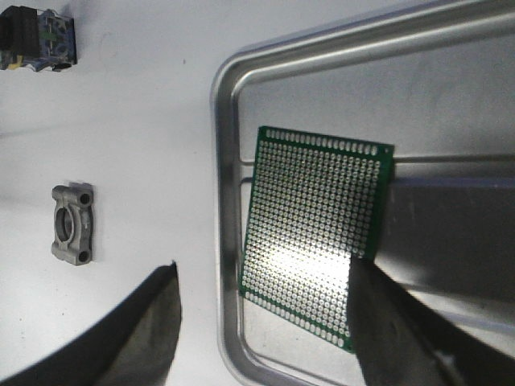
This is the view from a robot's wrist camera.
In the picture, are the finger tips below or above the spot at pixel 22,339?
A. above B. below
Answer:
A.
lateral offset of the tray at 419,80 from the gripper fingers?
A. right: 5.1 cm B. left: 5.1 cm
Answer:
A.
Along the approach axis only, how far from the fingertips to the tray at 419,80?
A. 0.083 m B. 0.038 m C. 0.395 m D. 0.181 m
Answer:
B.
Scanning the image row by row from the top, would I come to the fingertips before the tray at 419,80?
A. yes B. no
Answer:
B.
